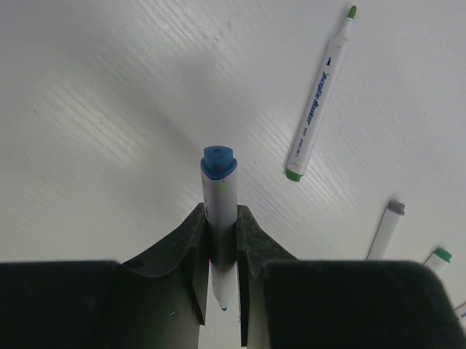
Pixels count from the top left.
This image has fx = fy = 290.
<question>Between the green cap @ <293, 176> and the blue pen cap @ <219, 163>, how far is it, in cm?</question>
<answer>10.7</answer>
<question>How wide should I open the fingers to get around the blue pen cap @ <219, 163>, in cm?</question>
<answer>1.4</answer>
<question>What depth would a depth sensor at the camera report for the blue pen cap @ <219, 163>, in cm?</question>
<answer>10.2</answer>
